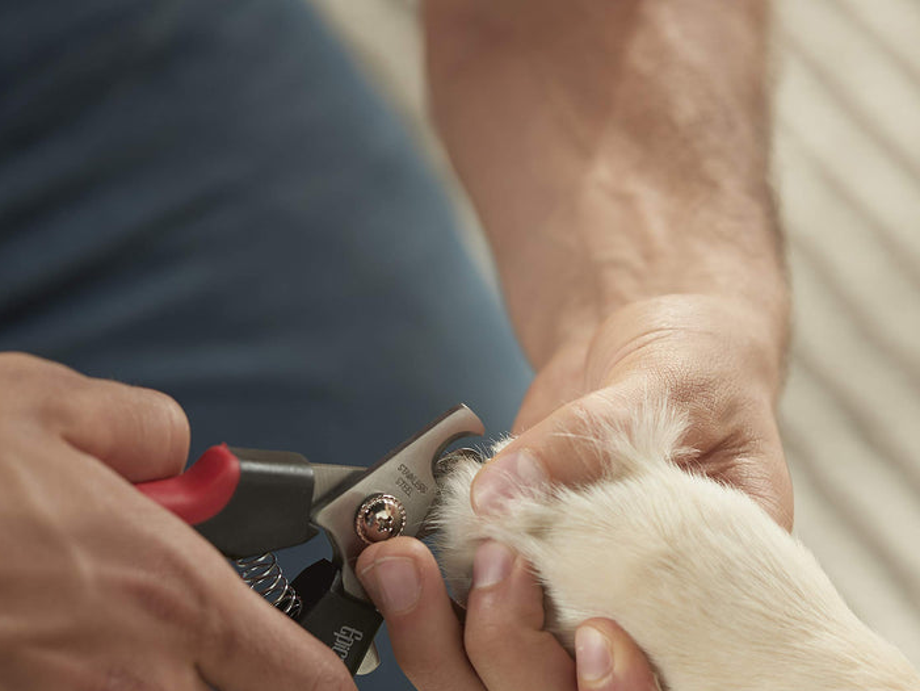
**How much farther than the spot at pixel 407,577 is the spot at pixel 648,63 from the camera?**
0.212 m.

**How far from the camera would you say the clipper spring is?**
0.479 m or so.

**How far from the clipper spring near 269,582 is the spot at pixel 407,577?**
0.038 m or so.

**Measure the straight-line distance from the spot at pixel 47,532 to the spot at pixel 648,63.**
They're about 0.379 m apart.

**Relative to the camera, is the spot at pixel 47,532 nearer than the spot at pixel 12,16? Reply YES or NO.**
YES

